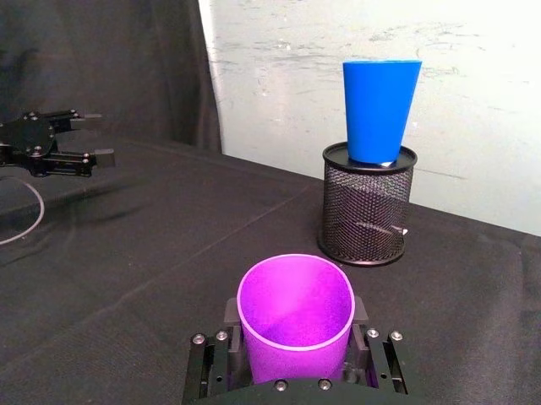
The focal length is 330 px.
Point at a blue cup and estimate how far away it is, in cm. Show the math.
Location: (380, 86)
Edges: (381, 60), (383, 162)
Apparent span = sqrt((383 - 381)**2 + (162 - 60)**2) = 102 px
Real span ~ 8.3 cm
Depth = focal length * real span / apparent span = 330 * 8.3 / 102 = 26.9 cm
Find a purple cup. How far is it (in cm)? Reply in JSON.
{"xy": [296, 299], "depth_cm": 17.3}
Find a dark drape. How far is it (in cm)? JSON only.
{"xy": [127, 61], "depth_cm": 82.0}
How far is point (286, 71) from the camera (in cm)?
81.9
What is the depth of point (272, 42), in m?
0.819
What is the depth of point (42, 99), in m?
0.730
